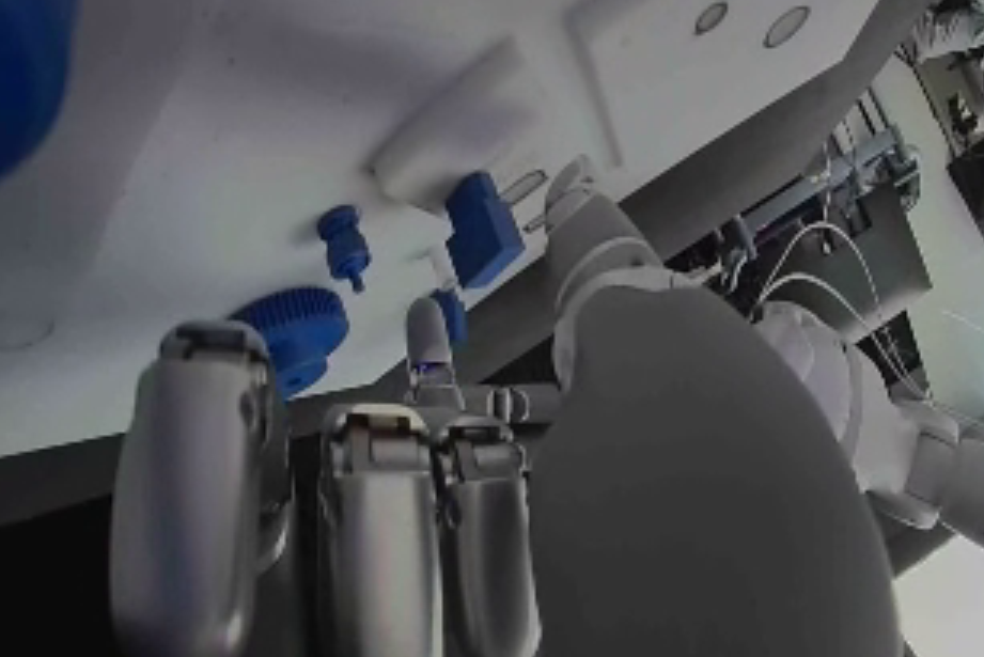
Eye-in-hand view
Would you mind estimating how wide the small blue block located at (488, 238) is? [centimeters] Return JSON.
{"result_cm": 2}
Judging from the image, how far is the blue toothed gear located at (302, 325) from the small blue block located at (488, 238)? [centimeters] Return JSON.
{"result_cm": 8}
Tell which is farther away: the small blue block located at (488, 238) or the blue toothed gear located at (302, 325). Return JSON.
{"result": "blue toothed gear"}
